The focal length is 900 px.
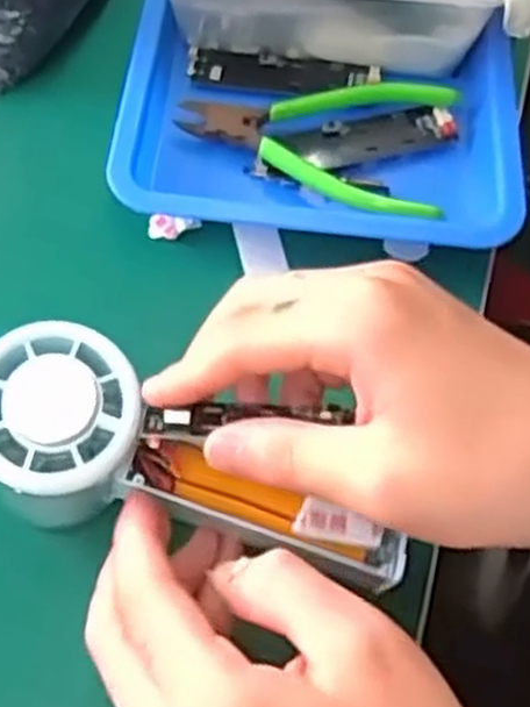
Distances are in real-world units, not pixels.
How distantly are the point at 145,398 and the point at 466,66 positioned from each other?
0.789 feet

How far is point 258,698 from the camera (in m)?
0.249

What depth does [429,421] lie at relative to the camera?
0.849 feet

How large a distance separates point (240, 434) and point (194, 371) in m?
0.024

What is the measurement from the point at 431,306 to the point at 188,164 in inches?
7.25

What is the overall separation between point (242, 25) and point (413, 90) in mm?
88

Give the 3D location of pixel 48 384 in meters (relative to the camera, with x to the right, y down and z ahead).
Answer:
(-0.072, 0.010, 0.298)

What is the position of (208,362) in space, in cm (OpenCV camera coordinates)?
(-1.8, 0.2, 28.4)

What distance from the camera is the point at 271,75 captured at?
428mm

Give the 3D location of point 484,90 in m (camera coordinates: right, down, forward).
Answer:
(0.101, -0.122, 0.417)

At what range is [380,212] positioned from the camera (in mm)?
379

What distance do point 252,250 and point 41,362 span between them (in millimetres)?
126

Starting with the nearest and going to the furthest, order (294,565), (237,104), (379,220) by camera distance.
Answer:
(294,565) → (379,220) → (237,104)

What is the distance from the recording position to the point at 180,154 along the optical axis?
42.1cm

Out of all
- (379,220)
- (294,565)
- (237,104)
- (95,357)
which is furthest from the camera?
(237,104)

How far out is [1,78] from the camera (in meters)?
0.414

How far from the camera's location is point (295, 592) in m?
0.270

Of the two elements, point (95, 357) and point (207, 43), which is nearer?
point (95, 357)

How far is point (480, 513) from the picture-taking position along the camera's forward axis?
0.871 feet

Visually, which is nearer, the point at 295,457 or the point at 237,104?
the point at 295,457

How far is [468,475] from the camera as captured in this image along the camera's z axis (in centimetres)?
26.1
